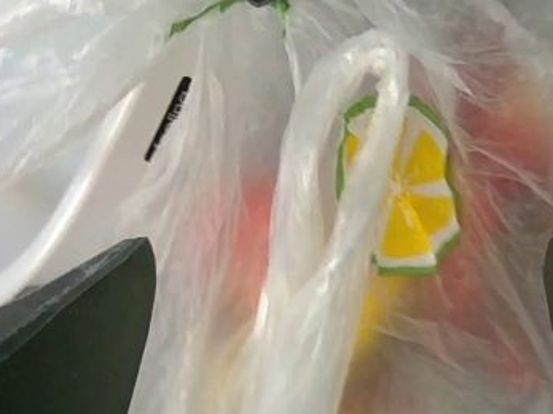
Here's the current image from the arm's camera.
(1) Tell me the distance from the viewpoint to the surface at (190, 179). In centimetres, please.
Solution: 24.6 cm
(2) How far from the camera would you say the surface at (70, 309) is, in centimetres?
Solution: 11.0 cm
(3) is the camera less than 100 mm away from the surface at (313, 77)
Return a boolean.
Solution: false
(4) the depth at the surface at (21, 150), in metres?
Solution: 0.189 m
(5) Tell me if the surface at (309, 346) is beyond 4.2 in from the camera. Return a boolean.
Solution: true
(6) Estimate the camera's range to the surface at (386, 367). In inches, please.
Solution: 9.8 in
